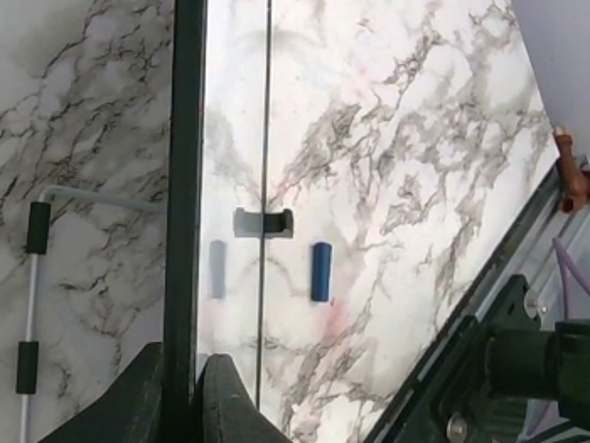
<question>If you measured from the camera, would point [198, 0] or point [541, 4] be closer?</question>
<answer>Point [198, 0].</answer>
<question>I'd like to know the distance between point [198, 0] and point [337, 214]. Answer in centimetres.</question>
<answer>38.5 centimeters.</answer>
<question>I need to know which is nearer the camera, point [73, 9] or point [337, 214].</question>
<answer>Point [73, 9].</answer>
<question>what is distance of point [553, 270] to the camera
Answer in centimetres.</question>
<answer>75.9 centimeters.</answer>
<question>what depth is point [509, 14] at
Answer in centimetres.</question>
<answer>72.7 centimeters.</answer>
